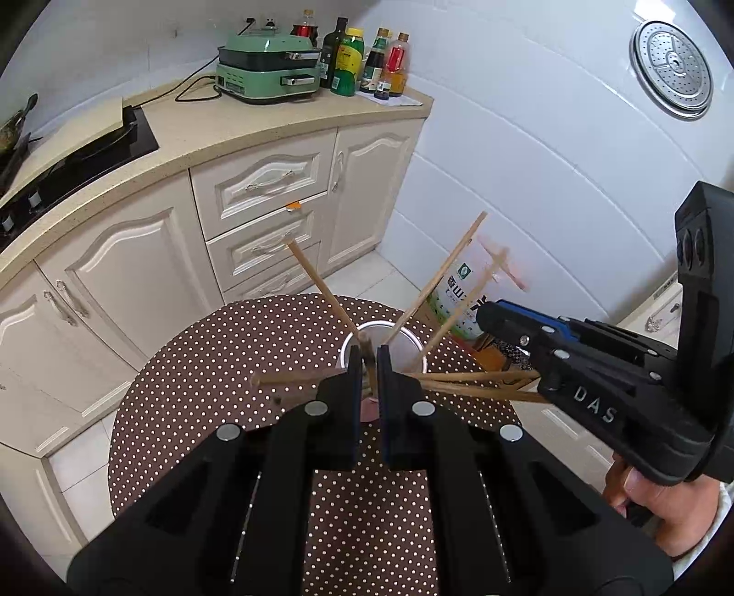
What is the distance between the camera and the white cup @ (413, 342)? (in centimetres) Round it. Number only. 26
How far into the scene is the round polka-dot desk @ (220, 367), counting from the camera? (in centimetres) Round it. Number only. 30
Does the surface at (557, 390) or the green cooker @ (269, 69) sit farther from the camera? green cooker @ (269, 69)
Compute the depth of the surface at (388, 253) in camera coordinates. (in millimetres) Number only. 1410
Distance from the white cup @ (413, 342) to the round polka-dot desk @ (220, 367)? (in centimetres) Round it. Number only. 23
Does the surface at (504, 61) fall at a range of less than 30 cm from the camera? nope
